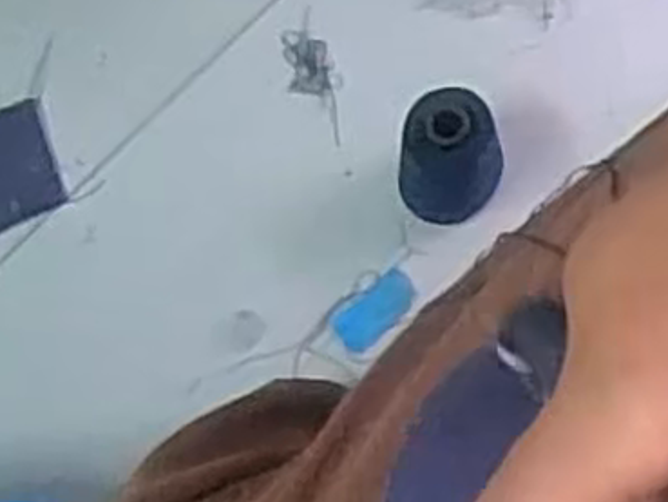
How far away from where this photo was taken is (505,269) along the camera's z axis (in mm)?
363

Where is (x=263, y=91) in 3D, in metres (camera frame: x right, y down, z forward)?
(-0.047, -0.106, 0.876)

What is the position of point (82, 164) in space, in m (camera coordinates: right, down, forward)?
(-0.164, -0.058, 0.879)

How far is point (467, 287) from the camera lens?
372 millimetres

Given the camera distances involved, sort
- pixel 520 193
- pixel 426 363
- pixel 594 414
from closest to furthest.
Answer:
pixel 594 414, pixel 426 363, pixel 520 193

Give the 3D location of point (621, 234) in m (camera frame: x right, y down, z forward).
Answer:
(0.050, -0.003, 0.225)

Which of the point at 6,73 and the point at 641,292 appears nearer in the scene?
the point at 641,292

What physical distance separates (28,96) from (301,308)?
9.24 inches

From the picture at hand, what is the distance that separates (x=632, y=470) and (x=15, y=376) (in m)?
0.690

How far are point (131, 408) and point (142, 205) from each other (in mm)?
129

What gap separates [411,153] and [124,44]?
0.253 metres

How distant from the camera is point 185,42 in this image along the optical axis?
889mm

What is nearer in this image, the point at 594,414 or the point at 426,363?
the point at 594,414

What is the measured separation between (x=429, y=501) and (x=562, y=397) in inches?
2.12

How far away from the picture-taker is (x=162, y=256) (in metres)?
0.855

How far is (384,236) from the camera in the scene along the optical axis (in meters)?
0.841

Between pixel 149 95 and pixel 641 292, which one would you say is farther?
pixel 149 95

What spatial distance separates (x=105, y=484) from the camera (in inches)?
32.70

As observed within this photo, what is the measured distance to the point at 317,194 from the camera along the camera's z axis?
847 millimetres

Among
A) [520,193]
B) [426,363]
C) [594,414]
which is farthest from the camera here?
[520,193]

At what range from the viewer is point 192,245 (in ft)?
2.799

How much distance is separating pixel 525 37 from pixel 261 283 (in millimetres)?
236

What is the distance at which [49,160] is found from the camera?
0.878m
